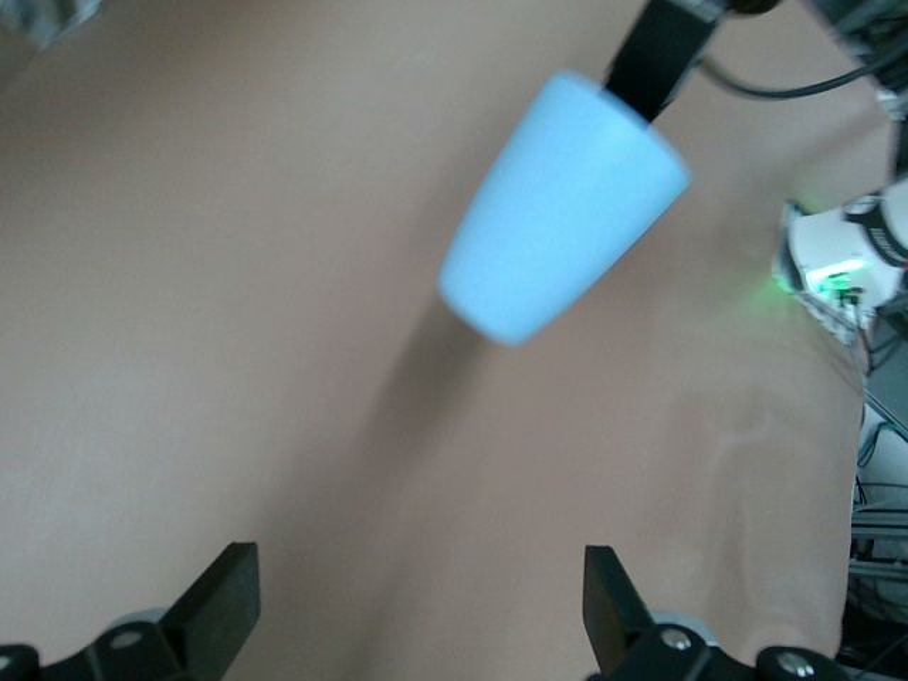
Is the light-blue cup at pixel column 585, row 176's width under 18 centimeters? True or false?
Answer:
True.
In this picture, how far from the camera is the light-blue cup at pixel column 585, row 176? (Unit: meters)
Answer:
0.238 meters.
